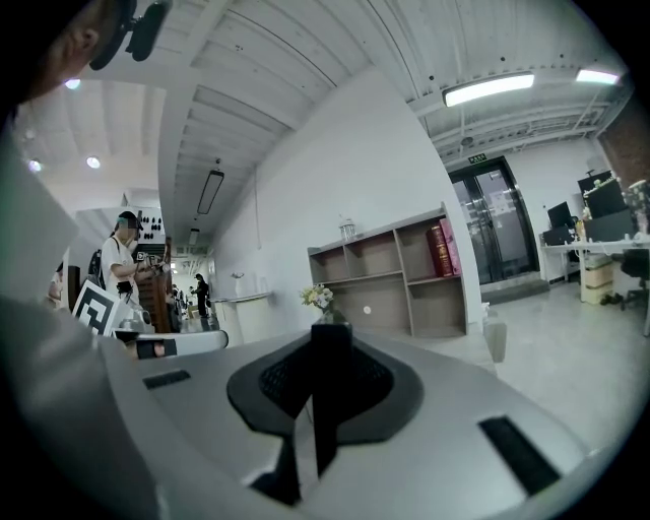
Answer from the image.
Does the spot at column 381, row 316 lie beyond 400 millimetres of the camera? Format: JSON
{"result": true}
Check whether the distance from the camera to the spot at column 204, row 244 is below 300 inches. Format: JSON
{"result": true}
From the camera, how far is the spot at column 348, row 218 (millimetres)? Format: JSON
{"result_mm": 918}
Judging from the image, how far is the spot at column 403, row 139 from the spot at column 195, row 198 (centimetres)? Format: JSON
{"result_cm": 343.4}
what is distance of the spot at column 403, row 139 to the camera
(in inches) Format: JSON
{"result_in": 30.1}
